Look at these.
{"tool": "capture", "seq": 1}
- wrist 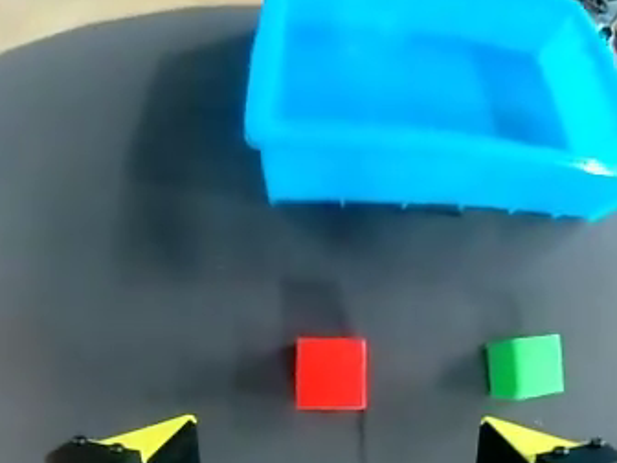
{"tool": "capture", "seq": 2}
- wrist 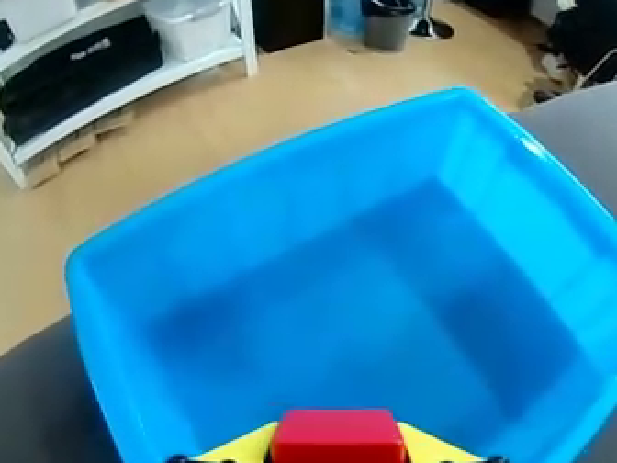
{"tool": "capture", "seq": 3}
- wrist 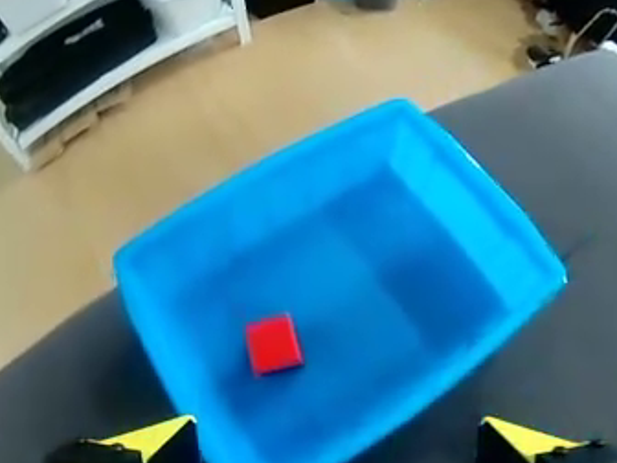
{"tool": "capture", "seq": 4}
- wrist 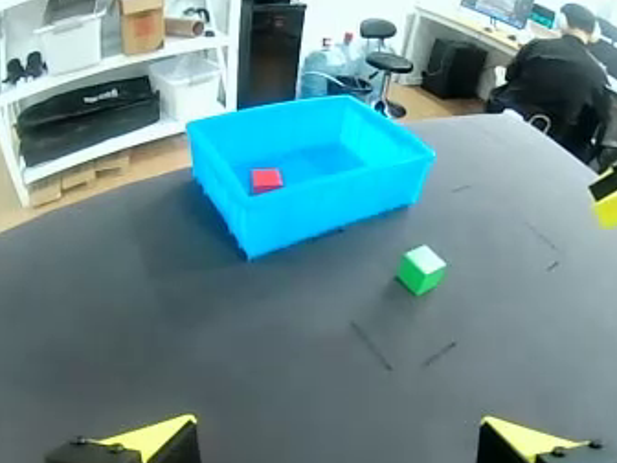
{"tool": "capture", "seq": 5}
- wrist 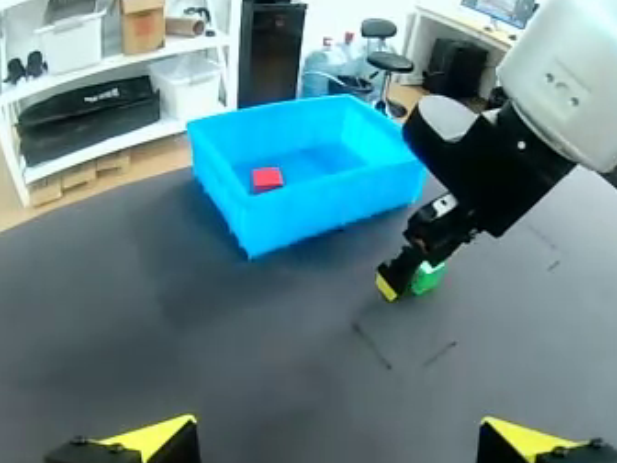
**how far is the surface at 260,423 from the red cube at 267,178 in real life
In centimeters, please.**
approx. 24.0 centimetres

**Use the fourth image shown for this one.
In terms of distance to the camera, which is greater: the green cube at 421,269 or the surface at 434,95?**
the surface at 434,95

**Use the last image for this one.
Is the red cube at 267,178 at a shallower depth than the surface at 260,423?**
no

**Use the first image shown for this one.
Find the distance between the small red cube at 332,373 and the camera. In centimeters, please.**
approx. 15.1 centimetres

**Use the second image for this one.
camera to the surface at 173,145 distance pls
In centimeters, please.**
approx. 133.5 centimetres

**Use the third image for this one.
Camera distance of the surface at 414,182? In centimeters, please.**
approx. 29.5 centimetres

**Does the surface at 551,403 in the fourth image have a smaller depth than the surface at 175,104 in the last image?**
yes

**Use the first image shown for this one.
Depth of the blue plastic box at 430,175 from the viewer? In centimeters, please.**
approx. 17.4 centimetres

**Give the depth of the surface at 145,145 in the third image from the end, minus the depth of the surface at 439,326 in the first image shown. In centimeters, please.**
112.3 centimetres

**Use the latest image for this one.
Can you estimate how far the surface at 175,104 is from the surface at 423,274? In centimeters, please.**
approx. 169.4 centimetres

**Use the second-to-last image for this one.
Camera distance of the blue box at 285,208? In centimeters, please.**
approx. 33.8 centimetres

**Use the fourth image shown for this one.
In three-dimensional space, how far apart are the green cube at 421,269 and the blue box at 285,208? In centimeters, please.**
approx. 13.0 centimetres

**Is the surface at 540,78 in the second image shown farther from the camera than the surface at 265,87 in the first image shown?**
yes

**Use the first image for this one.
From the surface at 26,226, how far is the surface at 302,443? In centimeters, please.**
approx. 21.4 centimetres

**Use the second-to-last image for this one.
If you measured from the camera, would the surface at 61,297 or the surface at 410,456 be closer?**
the surface at 410,456

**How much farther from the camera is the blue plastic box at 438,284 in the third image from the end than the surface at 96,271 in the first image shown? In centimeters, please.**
7.1 centimetres

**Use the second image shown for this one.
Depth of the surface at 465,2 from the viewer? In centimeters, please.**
approx. 223.4 centimetres

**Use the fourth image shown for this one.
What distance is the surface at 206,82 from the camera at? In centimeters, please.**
approx. 173.4 centimetres

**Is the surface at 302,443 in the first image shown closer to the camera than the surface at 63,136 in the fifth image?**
yes

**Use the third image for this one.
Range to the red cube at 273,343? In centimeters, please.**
approx. 22.1 centimetres

